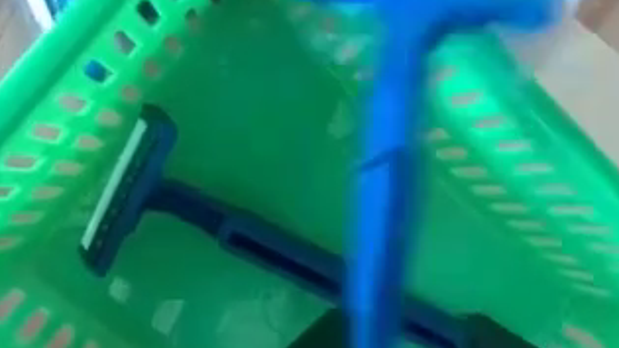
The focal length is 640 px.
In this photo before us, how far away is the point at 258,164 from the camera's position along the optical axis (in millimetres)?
167

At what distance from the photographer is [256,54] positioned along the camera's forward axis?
16.4cm

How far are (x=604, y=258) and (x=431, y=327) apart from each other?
51mm

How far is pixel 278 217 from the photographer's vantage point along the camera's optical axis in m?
0.170

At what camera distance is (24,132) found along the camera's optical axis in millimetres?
109

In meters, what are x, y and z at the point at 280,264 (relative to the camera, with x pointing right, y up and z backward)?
(-0.008, -0.024, -0.168)

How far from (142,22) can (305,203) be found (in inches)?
2.66

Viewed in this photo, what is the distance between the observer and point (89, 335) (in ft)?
0.518

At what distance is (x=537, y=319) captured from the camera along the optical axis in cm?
18.7

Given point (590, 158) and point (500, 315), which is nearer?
point (590, 158)

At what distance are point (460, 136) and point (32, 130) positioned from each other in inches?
3.66

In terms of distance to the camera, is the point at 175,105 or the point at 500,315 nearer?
the point at 175,105

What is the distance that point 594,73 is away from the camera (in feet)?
0.603

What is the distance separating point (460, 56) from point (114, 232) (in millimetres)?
87

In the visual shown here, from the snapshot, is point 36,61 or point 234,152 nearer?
point 36,61

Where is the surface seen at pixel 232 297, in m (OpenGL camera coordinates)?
(-0.020, -0.033, -0.169)

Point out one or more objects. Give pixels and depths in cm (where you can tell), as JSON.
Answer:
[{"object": "green tray", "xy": [8, 278], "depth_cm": 14.9}, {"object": "blue razor", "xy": [382, 213]}]

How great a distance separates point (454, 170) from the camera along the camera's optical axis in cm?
17.2
